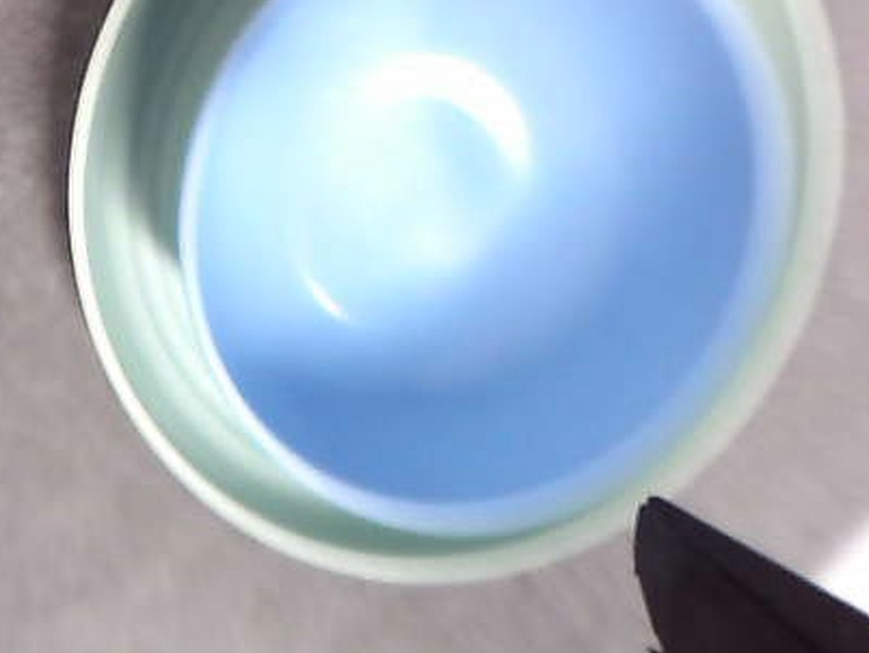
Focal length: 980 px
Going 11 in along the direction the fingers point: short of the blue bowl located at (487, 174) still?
No.
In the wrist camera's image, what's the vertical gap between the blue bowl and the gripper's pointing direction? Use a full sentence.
The gripper's vertical error to the blue bowl, expressed in its own frame, is 0.4 in up.
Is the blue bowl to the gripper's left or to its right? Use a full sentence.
The lateral correction needed for the blue bowl is to the right.
